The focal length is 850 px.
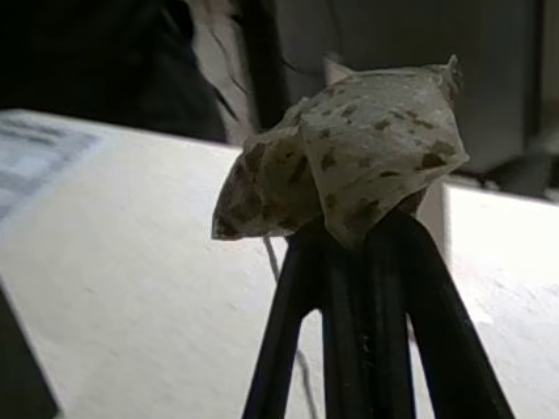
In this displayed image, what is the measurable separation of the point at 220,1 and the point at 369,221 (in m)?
1.405

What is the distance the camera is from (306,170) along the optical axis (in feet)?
0.376

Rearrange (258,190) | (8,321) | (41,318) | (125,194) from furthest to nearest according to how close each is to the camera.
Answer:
(125,194) > (41,318) > (8,321) > (258,190)

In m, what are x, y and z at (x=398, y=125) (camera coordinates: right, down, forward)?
(0.015, -0.010, 0.105)

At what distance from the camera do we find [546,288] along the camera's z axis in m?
0.557

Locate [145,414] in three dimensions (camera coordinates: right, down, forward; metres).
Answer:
(-0.087, 0.134, 0.535)

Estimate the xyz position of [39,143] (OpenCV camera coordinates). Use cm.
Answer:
(-23.7, -6.3, 83.3)

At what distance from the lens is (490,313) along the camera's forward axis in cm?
54.5

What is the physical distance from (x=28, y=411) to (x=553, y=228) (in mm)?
381

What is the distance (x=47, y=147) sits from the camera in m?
0.822

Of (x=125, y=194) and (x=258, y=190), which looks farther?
(x=125, y=194)

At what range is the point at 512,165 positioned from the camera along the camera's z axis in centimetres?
166.5

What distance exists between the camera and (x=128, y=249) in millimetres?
674

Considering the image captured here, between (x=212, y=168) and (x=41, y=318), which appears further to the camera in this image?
(x=212, y=168)

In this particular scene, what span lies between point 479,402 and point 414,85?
44 mm

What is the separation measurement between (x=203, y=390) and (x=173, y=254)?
145 millimetres

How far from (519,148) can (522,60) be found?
0.658 feet

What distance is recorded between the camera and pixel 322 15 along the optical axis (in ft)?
5.495

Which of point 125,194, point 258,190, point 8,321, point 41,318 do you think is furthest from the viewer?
point 125,194

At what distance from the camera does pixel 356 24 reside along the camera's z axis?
165.6 centimetres

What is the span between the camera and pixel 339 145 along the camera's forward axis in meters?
0.106

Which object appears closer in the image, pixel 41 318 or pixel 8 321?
pixel 8 321

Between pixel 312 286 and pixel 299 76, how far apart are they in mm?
1632
